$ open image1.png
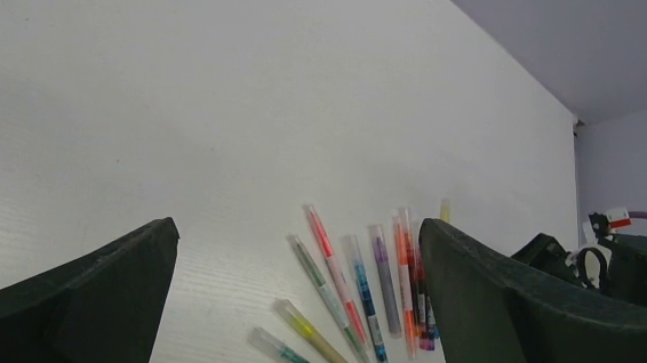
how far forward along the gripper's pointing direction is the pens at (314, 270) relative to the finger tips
11.0 centimetres

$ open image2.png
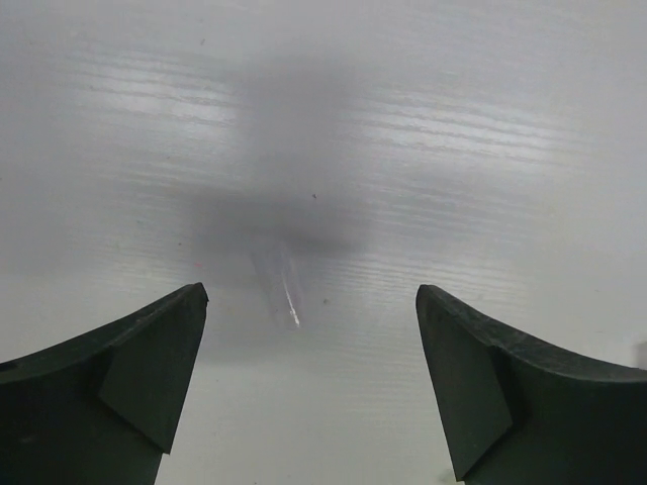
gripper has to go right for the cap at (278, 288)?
Nope

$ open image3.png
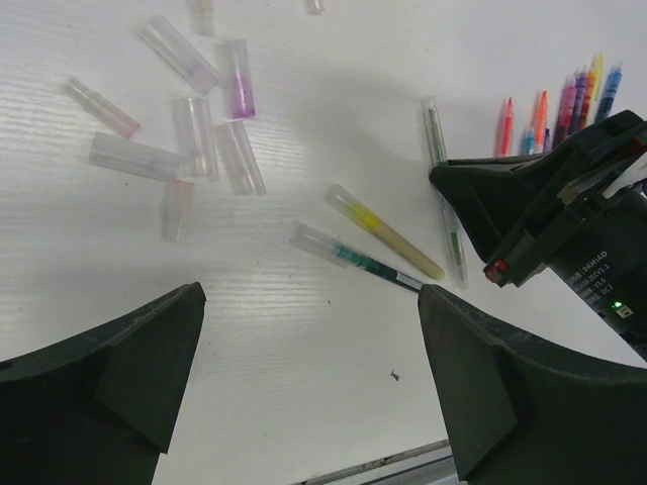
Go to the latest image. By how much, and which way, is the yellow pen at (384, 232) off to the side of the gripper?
4.6 centimetres right

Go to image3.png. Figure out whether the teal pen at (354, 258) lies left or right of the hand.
Right

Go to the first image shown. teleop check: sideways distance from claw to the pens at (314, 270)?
0.6 centimetres right

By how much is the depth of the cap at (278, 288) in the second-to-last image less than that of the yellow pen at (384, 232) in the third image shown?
8.6 centimetres

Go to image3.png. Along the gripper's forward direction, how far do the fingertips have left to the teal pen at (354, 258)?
8.0 centimetres

